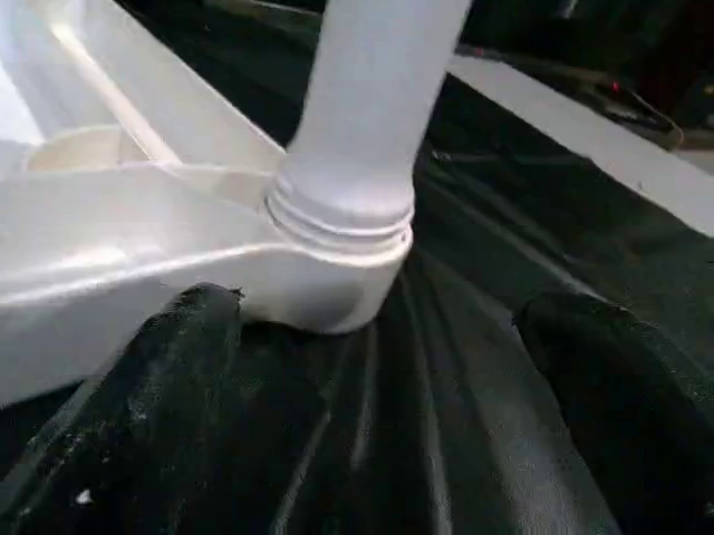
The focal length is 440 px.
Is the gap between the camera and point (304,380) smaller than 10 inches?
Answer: Yep
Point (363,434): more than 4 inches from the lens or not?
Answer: Yep
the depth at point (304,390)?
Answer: About 6.2 inches
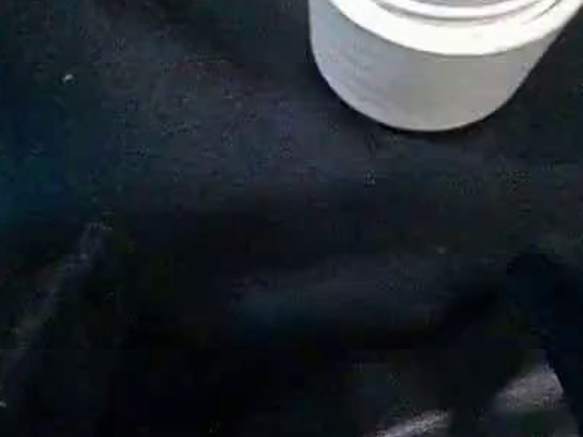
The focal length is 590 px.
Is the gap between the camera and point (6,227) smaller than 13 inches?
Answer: Yep
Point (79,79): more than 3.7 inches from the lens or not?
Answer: Yep
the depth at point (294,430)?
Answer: About 5.0 inches
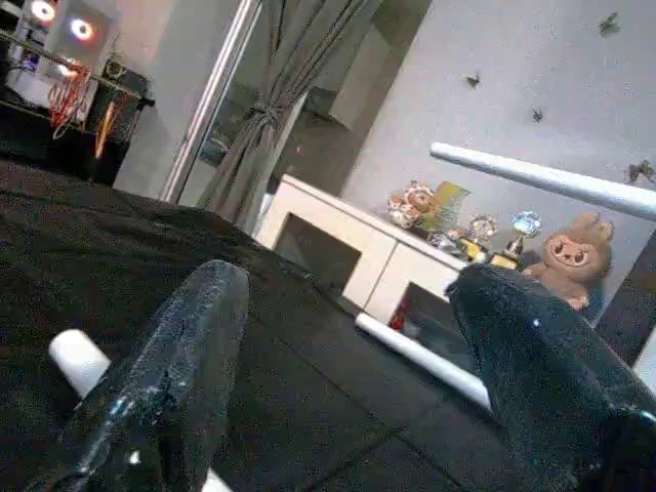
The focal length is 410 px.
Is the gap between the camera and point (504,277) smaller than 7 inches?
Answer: Yep
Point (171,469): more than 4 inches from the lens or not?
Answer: Nope
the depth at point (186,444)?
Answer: About 2.5 inches
